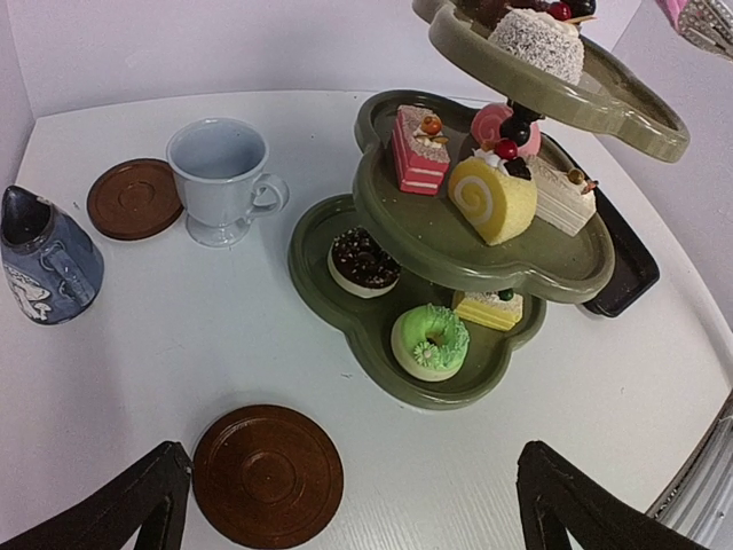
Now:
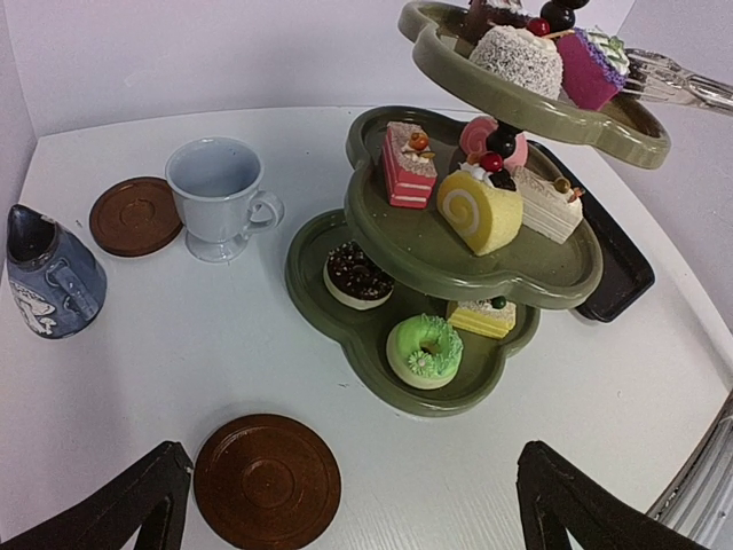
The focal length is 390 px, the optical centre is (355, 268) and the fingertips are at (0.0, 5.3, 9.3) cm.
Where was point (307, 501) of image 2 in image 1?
[308, 496]
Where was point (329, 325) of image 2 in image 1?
[332, 314]
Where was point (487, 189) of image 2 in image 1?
[502, 177]
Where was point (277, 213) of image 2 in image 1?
[282, 197]
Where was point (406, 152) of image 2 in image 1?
[418, 137]
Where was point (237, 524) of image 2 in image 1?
[237, 519]
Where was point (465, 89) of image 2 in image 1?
[484, 71]
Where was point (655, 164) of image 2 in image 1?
[675, 157]
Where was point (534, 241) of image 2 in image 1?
[546, 232]
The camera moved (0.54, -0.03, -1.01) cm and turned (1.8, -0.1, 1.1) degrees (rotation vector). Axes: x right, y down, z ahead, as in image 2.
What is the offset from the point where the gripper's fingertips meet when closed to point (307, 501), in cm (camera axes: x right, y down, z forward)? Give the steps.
Same point in image 1: (308, 496)
Lens distortion: too large to triangulate
Estimated depth ≈ 25.0 cm
Right of the camera ≈ -3.5 cm
Down from the camera ≈ 17.1 cm
From the fingertips = (right, down, depth) - fingertips = (-3.5, 17.1, 25.0) - (0.0, 5.3, 9.3) = (-3.5, 11.8, 15.7) cm
Between the fingers? no
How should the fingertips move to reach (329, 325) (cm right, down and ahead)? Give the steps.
Same point in image 1: (332, 314)
Lens distortion: small
Without the rotation = (332, 314) rotated by (-1.8, 0.1, -1.1) degrees = (334, 327)
Disparity in x = 334 - 329 = 5 px, too small to triangulate
Estimated depth ≈ 34.2 cm
Right of the camera = (x - centre x) * depth / focal length = (329 - 355) * 34.2 / 390 = -2.3 cm
Down from the camera = (y - centre y) * depth / focal length = (325 - 268) * 34.2 / 390 = 5.0 cm
From the fingertips = (right, down, depth) - fingertips = (-2.3, 5.0, 34.2) - (0.0, 5.3, 9.3) = (-2.3, -0.3, 24.9) cm
Between the fingers? no
